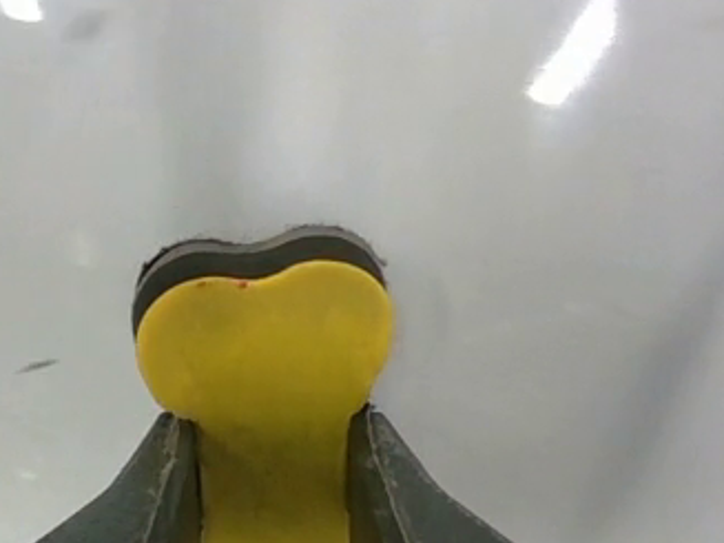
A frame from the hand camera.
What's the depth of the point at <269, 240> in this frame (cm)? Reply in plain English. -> Somewhere near 14.4 centimetres.
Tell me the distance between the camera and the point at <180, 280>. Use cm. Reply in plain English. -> Its depth is about 13.4 centimetres.
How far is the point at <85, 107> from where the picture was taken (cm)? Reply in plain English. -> Roughly 13.0 centimetres.
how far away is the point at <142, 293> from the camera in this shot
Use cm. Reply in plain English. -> It's roughly 13.6 centimetres from the lens.
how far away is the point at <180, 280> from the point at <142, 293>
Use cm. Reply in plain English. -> About 0.6 centimetres apart.
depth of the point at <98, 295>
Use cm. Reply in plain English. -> 13.9 centimetres.
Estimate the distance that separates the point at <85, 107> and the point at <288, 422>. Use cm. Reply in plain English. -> Looks like 5.3 centimetres.
